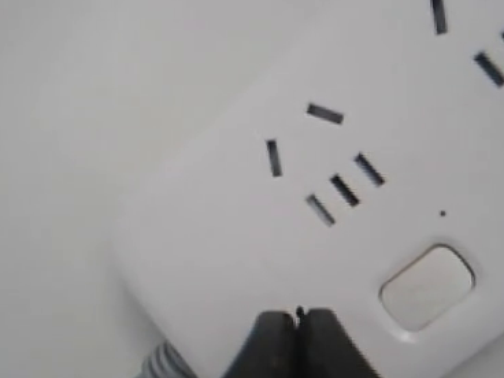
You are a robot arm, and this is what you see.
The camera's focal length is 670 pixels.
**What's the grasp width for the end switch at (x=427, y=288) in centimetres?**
About 1.1 centimetres

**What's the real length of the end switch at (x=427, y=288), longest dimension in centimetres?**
About 1.8 centimetres

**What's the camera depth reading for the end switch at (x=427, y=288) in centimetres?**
About 12.7 centimetres

